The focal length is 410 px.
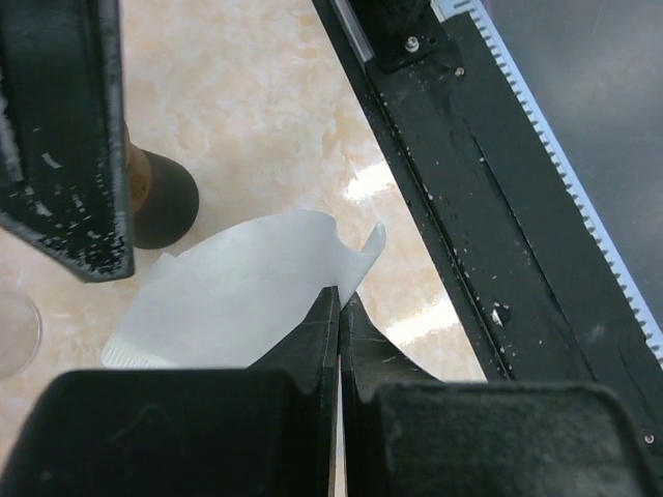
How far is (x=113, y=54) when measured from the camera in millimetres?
91

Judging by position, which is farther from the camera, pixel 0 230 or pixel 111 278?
pixel 0 230

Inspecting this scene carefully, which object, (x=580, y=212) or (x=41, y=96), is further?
(x=580, y=212)

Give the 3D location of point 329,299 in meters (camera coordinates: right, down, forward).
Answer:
(-0.002, 0.016, 0.131)

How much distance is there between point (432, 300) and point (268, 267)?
0.787 ft

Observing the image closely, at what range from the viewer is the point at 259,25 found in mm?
415

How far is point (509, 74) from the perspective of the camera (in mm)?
380

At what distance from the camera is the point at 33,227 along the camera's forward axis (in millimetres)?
98

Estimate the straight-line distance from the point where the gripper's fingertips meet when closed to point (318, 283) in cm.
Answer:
1.0

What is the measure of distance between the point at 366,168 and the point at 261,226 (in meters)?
0.251

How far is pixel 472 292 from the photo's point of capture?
357mm

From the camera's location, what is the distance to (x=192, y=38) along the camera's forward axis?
0.419 metres

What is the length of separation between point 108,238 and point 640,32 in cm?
47.7

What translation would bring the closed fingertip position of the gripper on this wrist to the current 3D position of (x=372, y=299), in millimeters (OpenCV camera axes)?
(31, 26, 215)

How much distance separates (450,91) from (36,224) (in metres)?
0.365

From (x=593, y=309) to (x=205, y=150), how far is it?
1.255 ft

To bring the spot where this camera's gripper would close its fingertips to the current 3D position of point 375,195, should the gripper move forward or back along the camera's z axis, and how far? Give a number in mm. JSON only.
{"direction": "forward", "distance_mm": 229}

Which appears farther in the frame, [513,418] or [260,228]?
[260,228]

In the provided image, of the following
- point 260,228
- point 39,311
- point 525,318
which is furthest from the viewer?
point 39,311

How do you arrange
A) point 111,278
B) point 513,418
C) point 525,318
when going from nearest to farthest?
point 513,418 < point 111,278 < point 525,318

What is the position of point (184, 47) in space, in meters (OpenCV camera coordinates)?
(-0.158, -0.211, 0.418)

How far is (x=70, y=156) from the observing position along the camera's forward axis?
0.321ft

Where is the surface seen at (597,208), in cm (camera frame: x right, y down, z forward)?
(23.0, -3.6, 35.5)

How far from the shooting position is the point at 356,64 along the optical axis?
40.4cm

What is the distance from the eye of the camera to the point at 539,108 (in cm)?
37.2

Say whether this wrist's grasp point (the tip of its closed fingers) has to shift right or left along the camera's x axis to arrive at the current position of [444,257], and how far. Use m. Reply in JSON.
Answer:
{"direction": "right", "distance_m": 0.096}

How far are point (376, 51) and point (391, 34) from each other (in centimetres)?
2.1
